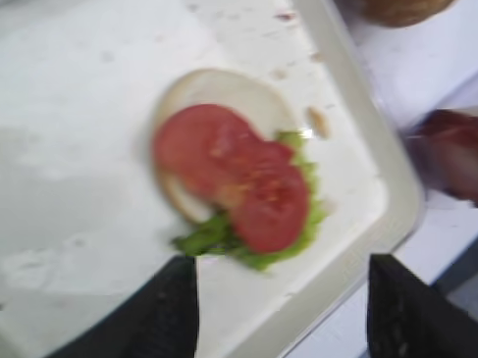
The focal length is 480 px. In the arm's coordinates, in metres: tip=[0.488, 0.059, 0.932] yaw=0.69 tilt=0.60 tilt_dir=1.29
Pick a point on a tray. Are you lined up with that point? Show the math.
Tray: pixel (358, 112)
Where the gripper would land if lowered straight down: (140, 220)
Error right in the image: about 0.139 m
Error up in the image: about 0.060 m
Image right, in the arm's axes = (cos(yaw), sin(yaw)) = (cos(0.69), sin(0.69)) = (0.771, 0.637)
Image up, in the arm's axes = (-sin(yaw), cos(yaw)) = (-0.637, 0.771)
Move = error right * image right + error up * image up = 0.139 * (0.771, 0.637) + 0.060 * (-0.637, 0.771) = (0.069, 0.135) m
New position = tip + move = (0.488, 0.059) + (0.069, 0.135) = (0.557, 0.194) m
Distance to move = sqrt(0.069^2 + 0.135^2) = 0.152 m
Lined up (within 0.02 m)? 0.152 >= 0.02, so no
